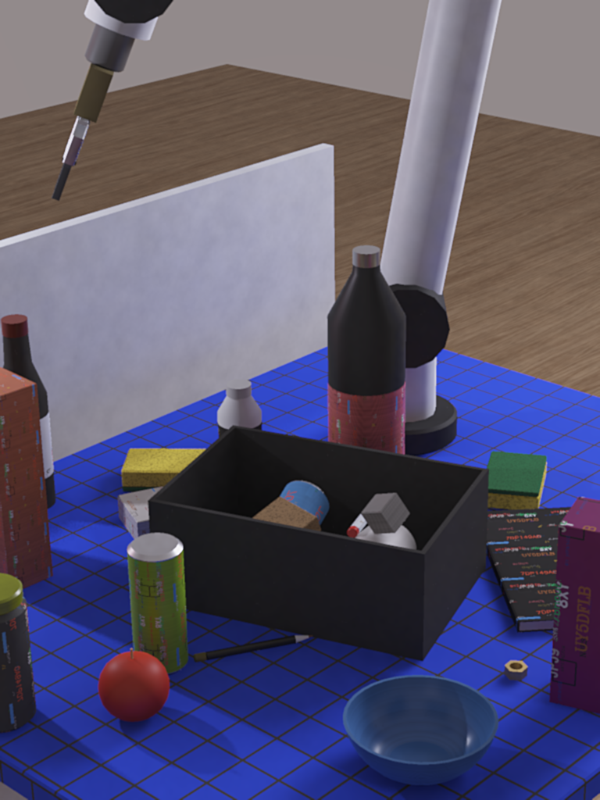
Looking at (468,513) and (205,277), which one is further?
(205,277)

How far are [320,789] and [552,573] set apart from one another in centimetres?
43.2

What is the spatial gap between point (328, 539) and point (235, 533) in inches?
4.03

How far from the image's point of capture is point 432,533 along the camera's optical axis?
182.5 centimetres

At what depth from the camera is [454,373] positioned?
2.32 m

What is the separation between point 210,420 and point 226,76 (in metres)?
5.63

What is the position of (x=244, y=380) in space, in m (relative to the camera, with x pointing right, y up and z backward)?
(-0.067, 0.023, -2.003)

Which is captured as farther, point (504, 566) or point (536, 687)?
point (504, 566)

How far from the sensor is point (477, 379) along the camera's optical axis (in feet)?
7.54

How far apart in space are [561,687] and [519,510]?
0.37 metres

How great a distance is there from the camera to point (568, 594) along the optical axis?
1.53m

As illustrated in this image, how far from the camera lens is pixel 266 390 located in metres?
2.28

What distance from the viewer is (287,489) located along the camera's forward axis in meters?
1.81

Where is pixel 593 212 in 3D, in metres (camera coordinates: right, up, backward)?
(0.987, 0.629, -5.650)

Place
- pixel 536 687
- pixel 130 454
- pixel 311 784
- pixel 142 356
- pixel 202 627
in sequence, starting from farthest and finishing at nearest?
pixel 142 356
pixel 130 454
pixel 202 627
pixel 536 687
pixel 311 784

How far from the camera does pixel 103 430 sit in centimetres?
225.1

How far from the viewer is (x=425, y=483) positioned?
1.80 metres
